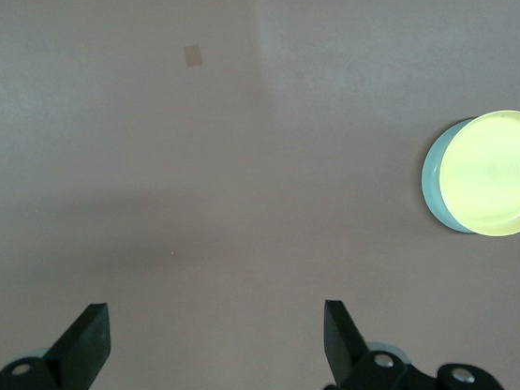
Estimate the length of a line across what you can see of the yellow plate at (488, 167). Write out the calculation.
Real span ≈ 18.1 cm
Opposite edges: (488, 113), (488, 234)
Span in the image = 234 − 113 = 121 px
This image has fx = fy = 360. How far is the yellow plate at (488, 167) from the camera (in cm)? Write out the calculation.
Distance from the camera = focal length × real span / span in the image = 360 × 18.1 / 121 = 53.9 cm
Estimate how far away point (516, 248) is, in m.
0.574
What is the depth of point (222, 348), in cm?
59.3
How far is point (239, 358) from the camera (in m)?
0.595
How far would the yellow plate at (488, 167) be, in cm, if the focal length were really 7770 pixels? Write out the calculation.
Distance from the camera = focal length × real span / span in the image = 7770 × 18.1 / 121 = 1162.3 cm
